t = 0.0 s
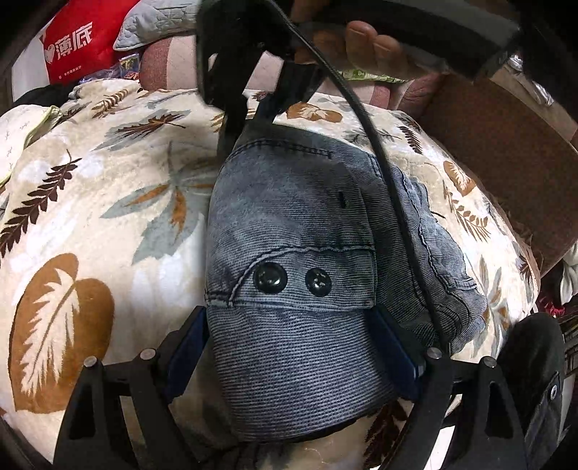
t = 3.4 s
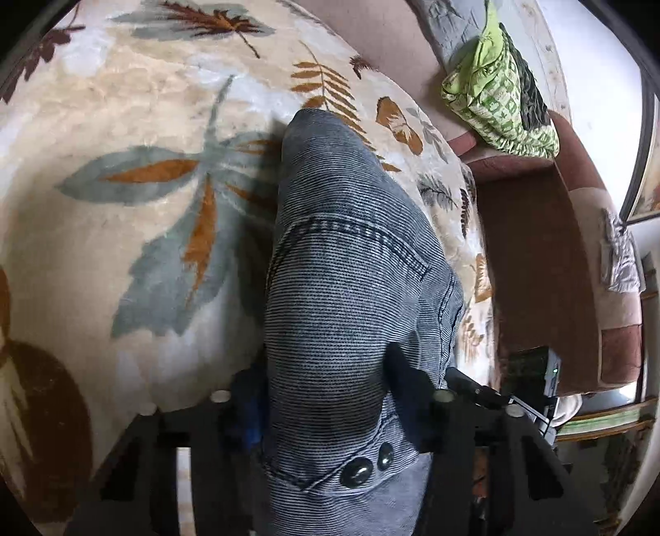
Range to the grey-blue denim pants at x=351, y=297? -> About 0.093 m
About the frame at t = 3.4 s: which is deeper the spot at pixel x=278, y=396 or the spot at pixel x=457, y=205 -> The spot at pixel x=457, y=205
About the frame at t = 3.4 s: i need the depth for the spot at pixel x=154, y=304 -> About 0.084 m
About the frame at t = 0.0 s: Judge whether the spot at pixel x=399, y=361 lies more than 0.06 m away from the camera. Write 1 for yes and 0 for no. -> 1
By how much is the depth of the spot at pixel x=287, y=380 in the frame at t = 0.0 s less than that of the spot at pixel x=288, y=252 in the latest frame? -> 0.025 m
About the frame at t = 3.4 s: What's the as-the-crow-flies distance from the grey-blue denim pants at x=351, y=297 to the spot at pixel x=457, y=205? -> About 0.470 m
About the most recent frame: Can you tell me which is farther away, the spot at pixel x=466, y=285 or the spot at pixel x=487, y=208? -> The spot at pixel x=487, y=208
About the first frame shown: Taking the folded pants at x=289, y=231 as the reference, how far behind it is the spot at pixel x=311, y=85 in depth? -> About 0.052 m
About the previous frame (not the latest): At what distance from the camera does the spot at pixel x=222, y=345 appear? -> About 0.085 m
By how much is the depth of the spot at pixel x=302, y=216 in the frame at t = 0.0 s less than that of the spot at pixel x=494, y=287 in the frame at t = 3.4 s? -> 0.505 m
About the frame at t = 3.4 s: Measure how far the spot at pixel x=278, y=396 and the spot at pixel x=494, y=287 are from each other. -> About 0.726 m
